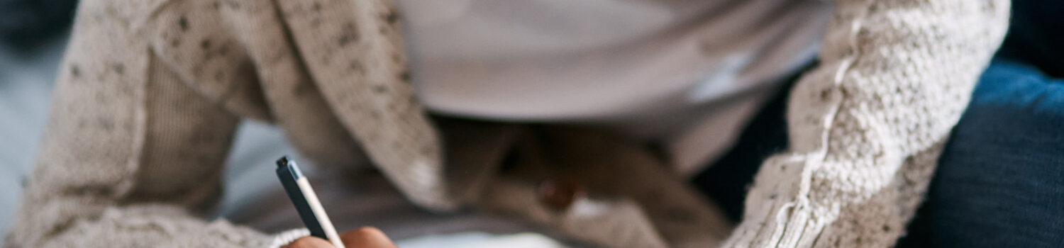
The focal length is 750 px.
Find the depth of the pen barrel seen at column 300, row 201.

approx. 45.2 cm

